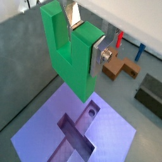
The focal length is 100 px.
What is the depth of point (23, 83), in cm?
33.7
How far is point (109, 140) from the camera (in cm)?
24.7
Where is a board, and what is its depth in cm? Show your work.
Pixel: (44, 133)
Edge pixels: (26, 122), (127, 122)
Size in pixels = 127 − 26 = 101 px
Real size ≈ 27.3 cm
Distance from the camera = focal length × real size ÷ size in pixels = 100 × 27.3 ÷ 101 = 27.0 cm
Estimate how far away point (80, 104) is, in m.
0.294
